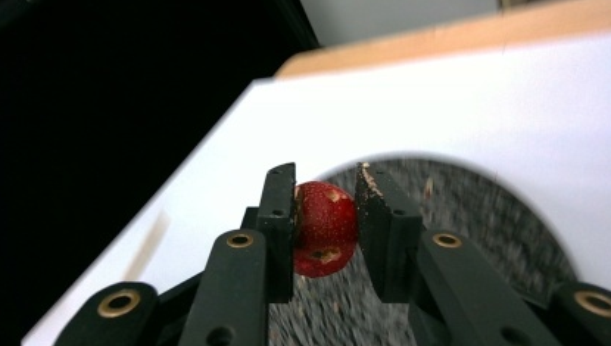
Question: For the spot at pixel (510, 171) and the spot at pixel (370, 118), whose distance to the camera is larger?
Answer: the spot at pixel (370, 118)

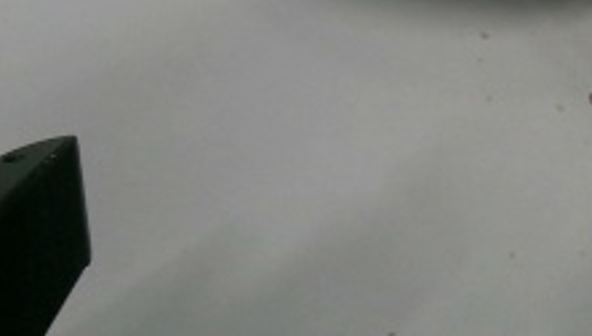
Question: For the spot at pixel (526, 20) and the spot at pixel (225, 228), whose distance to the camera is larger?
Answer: the spot at pixel (526, 20)

